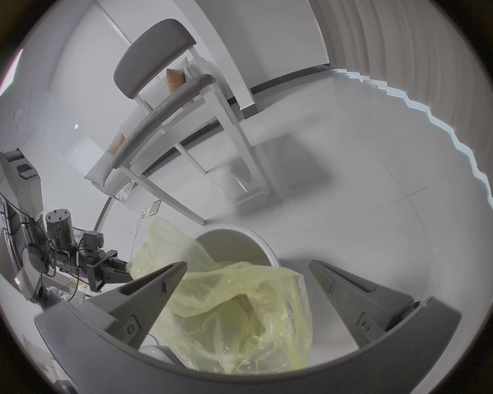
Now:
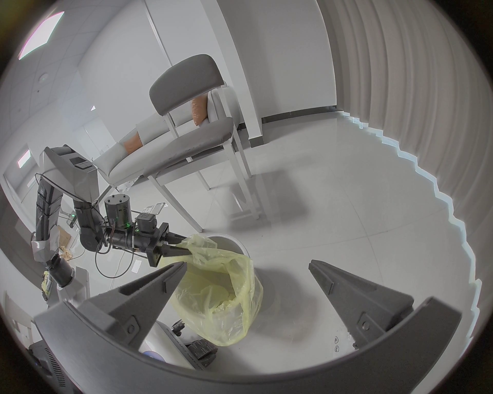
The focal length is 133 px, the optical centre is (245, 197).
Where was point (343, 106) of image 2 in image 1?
[336, 63]
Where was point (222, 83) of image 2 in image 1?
[193, 43]
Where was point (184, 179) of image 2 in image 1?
[177, 169]
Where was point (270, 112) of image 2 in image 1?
[259, 81]
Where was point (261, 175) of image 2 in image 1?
[262, 145]
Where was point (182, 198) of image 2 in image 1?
[178, 190]
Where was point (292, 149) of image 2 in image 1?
[292, 112]
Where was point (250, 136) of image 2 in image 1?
[242, 107]
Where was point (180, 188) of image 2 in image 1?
[174, 180]
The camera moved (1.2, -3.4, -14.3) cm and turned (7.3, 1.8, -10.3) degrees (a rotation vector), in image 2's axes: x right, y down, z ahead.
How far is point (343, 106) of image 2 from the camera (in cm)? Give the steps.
In image 1: (336, 63)
Lens distortion: too large to triangulate
Depth by eye ≈ 126.2 cm
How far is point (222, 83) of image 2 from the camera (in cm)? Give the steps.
In image 1: (193, 43)
Lens distortion: too large to triangulate
Depth by eye ≈ 52.0 cm
